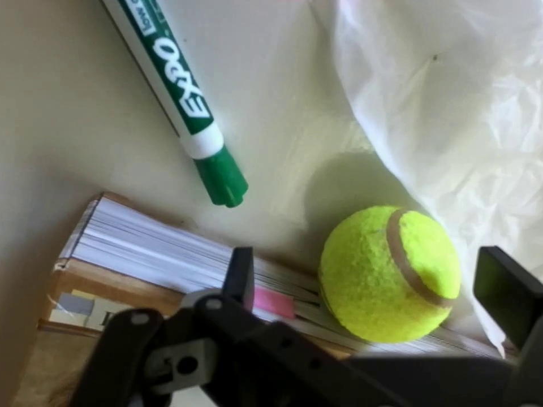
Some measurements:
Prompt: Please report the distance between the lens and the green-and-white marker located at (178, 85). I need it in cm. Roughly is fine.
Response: 15 centimetres

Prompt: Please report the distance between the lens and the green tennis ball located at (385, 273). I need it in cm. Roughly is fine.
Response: 17 centimetres

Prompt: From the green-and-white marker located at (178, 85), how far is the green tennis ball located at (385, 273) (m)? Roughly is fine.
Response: 0.11 metres

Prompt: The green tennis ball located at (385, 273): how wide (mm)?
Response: 62 millimetres

